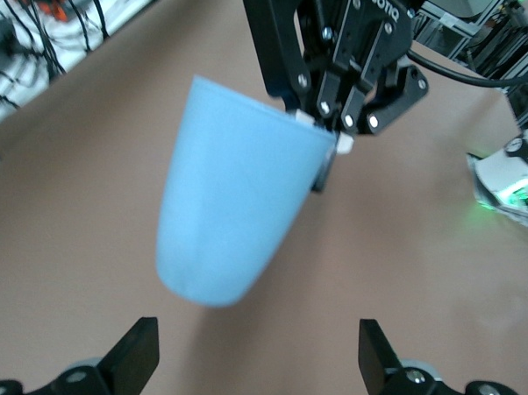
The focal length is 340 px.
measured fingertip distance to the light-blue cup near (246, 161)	0.08 m
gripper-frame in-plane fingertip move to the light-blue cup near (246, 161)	0.01 m to the left and 0.08 m up
